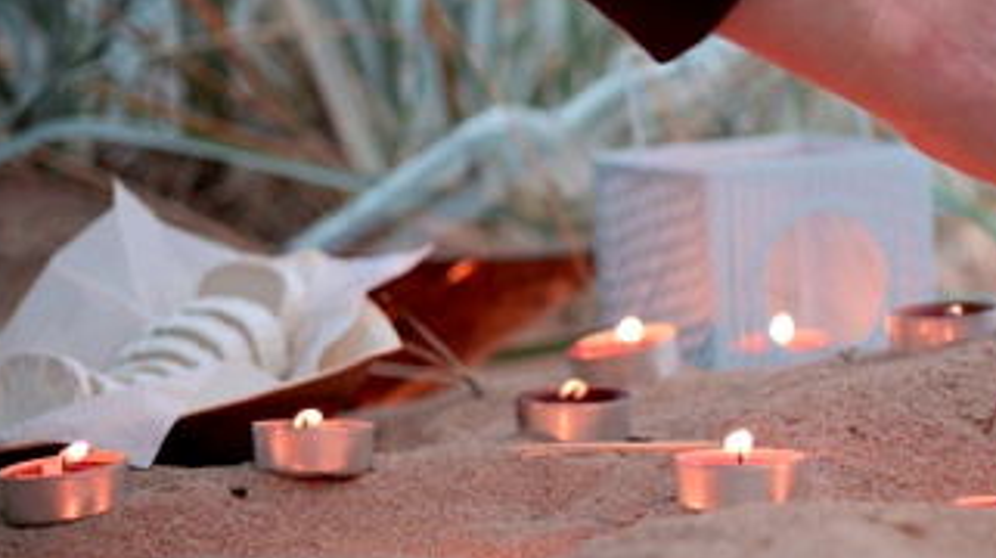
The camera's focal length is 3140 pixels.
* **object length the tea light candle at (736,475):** 3.9 cm
